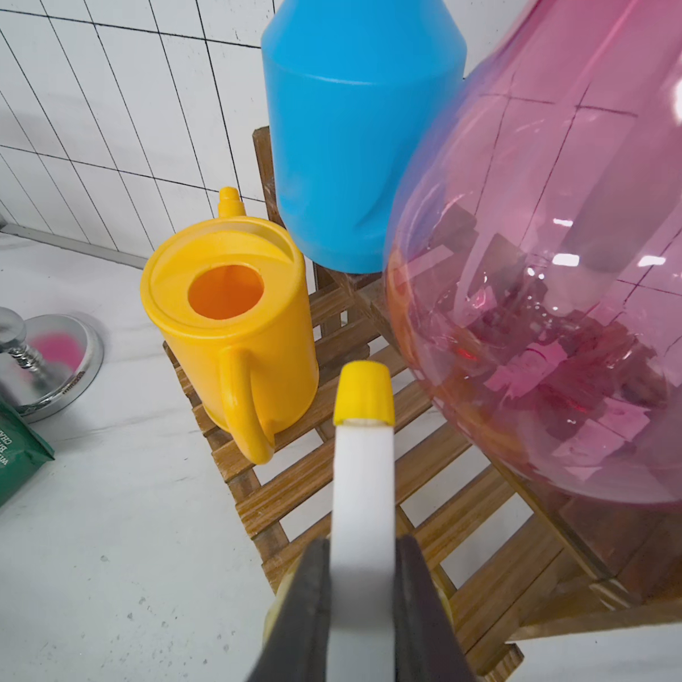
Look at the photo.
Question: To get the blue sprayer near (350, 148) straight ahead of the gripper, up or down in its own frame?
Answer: up

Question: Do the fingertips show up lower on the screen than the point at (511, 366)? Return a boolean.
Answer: True

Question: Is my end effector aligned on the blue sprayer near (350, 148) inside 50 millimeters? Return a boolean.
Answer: False

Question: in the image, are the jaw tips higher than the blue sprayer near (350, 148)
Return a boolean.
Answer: False

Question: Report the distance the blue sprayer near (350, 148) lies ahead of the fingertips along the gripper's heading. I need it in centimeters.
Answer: 11.7

